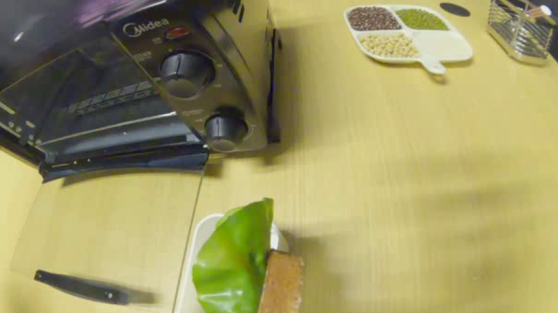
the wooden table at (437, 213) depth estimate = 9.9 inches
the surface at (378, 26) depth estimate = 15.5 inches
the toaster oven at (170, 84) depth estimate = 7.2 inches
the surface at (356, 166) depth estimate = 11.4 inches
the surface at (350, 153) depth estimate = 11.8 inches
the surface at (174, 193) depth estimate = 12.3 inches
